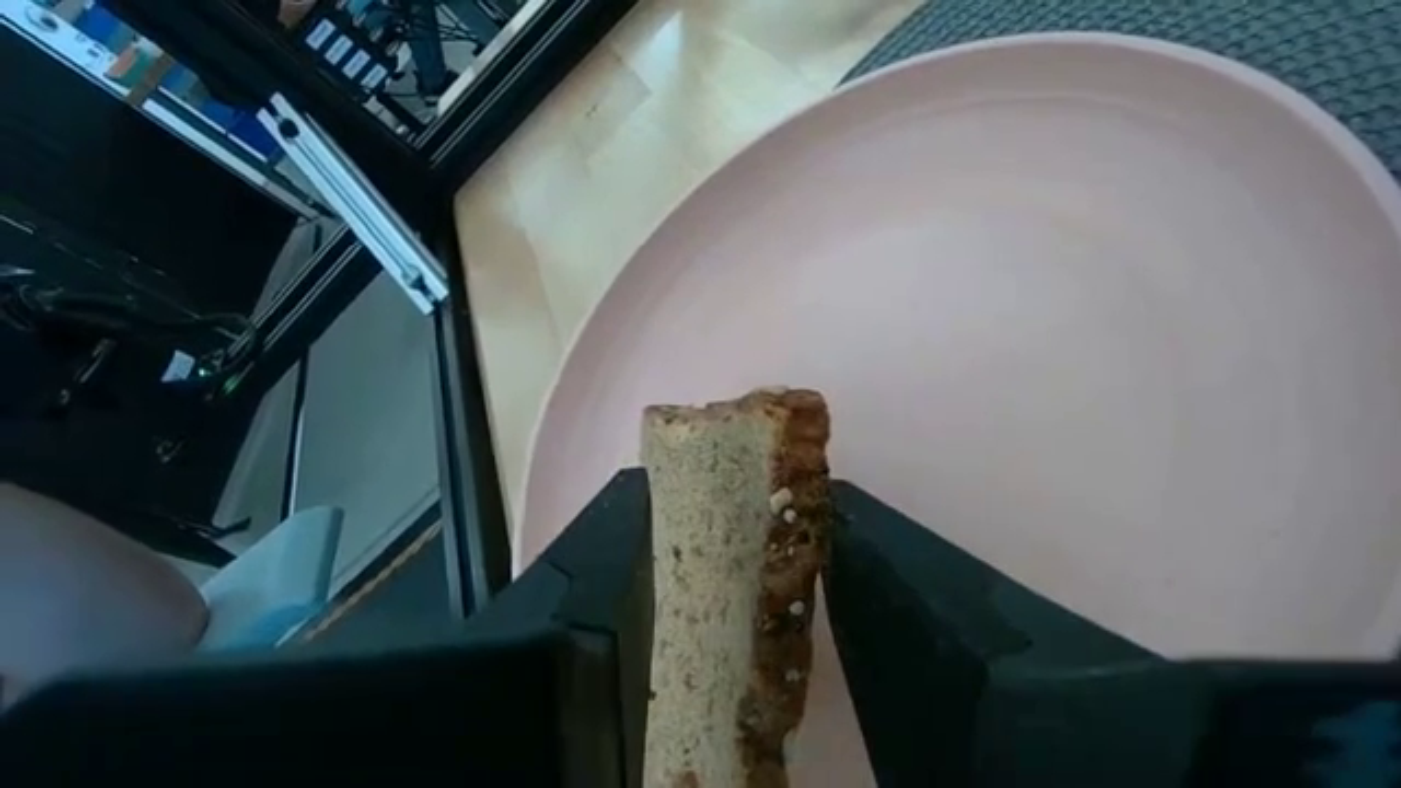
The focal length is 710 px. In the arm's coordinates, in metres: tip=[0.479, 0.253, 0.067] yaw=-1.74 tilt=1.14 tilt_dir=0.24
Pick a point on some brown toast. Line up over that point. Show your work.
Brown toast: at (734, 572)
Spot straight below the gripper: (765, 512)
Gap right in the picture ~ 0.000 m
Gap up in the picture ~ -0.012 m
Picture right, in the arm's axes = (cos(yaw), sin(yaw)) = (cos(-1.74), sin(-1.74)) = (-0.168, -0.986)
Picture up, in the arm's axes = (-sin(yaw), cos(yaw)) = (0.986, -0.168)
Move = gap right * picture right + gap up * picture up = 0.000 * (-0.168, -0.986) + (-0.012) * (0.986, -0.168) = (-0.012, 0.002) m
Goal = tip + move = (0.479, 0.253) + (-0.012, 0.002) = (0.467, 0.255) m
Distance to move = sqrt((-0.012)**2 + 0.002**2) = 0.012 m
Lined up before moving (within 0.02 m)? 0.012 < 0.02, so yes
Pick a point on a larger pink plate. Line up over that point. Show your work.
Larger pink plate: at (1051, 329)
Spot straight below the gripper: (765, 512)
Gap right in the picture ~ 0.039 m
Gap up in the picture ~ 0.049 m
Picture right, in the arm's axes = (cos(yaw), sin(yaw)) = (cos(-1.74), sin(-1.74)) = (-0.168, -0.986)
Picture up, in the arm's axes = (-sin(yaw), cos(yaw)) = (0.986, -0.168)
Move = gap right * picture right + gap up * picture up = 0.039 * (-0.168, -0.986) + 0.049 * (0.986, -0.168) = (0.042, -0.047) m
Goal = tip + move = (0.479, 0.253) + (0.042, -0.047) = (0.521, 0.206) m
Distance to move = sqrt(0.042**2 + (-0.047)**2) = 0.063 m
Lined up before moving (within 0.02 m)? 0.063 >= 0.02, so no
